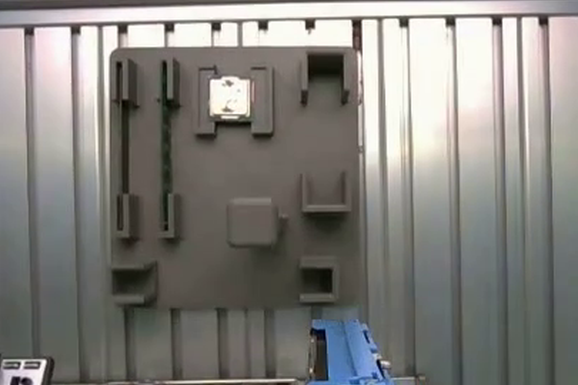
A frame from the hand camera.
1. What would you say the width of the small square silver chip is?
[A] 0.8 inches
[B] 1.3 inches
[B] 1.3 inches
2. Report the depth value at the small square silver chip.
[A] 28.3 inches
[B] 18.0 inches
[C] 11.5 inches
[B] 18.0 inches
